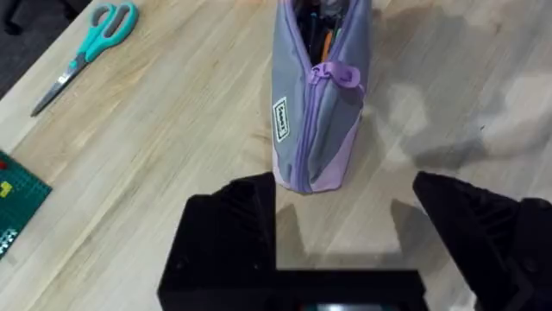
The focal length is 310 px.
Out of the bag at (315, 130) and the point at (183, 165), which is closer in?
bag at (315, 130)

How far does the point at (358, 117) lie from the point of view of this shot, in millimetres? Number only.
314

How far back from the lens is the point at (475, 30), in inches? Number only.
13.7

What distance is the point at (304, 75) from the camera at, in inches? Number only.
10.3

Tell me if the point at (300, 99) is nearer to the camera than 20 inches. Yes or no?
yes

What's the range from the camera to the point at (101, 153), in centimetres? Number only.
39.1

